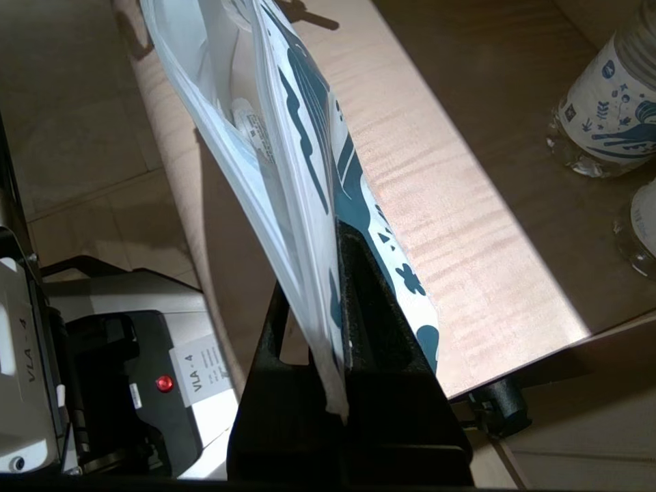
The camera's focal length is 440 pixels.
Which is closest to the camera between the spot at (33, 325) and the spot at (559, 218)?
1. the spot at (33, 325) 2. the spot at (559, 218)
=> 2.
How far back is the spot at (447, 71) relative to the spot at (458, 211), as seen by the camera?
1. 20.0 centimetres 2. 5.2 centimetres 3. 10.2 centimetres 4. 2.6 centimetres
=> 2.
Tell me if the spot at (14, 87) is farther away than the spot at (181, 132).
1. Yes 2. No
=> 1.
